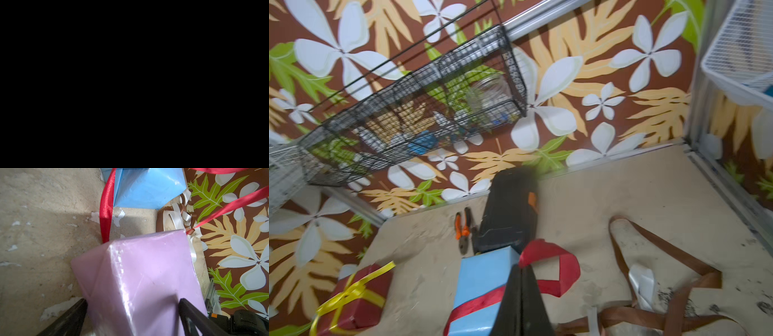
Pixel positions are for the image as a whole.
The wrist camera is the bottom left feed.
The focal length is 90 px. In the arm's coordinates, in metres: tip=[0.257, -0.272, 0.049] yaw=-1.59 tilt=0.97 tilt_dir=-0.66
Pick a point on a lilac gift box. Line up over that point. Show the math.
Lilac gift box: at (145, 276)
Going straight down, the gripper lands at: (133, 304)
Offset right in the image ~ -0.013 m (measured parallel to the ground, though from here the point appears right of the landing spot)
Offset up in the image ~ 0.026 m
Image right, in the arm's axes = (cos(yaw), sin(yaw)) = (cos(-1.59), sin(-1.59)) = (-0.019, -1.000)
Image up, in the arm's axes = (-sin(yaw), cos(yaw)) = (1.000, -0.019)
Move = offset right * image right + offset up * image up = -0.013 * (-0.019, -1.000) + 0.026 * (1.000, -0.019) = (0.026, 0.013) m
Target = tip + move = (0.257, -0.272) + (0.026, 0.013) = (0.283, -0.259) m
Distance to move = sqrt(0.026**2 + 0.013**2) = 0.029 m
Lined up already (within 0.02 m)? 0.029 >= 0.02, so no
